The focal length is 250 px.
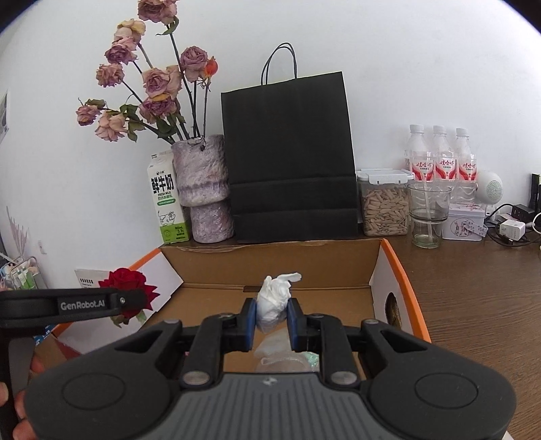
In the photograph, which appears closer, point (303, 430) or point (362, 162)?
point (303, 430)

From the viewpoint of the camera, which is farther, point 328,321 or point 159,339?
point 328,321

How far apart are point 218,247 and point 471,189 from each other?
0.552 metres

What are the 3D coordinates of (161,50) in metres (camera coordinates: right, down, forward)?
(-0.318, -0.558, 0.511)

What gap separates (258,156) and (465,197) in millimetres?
474

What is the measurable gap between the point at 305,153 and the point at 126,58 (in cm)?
40.9

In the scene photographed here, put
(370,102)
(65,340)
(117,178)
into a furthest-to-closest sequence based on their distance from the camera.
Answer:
1. (117,178)
2. (370,102)
3. (65,340)

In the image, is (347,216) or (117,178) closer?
(347,216)

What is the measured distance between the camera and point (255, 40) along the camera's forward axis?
461mm

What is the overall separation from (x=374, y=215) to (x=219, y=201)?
0.334 meters

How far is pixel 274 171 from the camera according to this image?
479mm

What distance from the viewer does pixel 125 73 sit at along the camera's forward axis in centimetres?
55.3

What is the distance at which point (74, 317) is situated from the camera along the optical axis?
0.092m

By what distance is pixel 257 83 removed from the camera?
50.4 centimetres

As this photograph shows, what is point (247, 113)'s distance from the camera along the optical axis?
453mm

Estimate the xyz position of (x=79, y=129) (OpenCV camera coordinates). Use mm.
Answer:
(-726, -434, 672)

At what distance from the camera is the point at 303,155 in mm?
452

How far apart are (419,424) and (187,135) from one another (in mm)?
562

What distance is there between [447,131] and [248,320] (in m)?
0.606

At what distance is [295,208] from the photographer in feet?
1.618

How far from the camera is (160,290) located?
0.338 m

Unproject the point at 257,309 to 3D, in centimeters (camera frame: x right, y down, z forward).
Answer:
(-0.7, 3.2, 12.2)

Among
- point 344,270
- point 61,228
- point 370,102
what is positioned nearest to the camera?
point 344,270
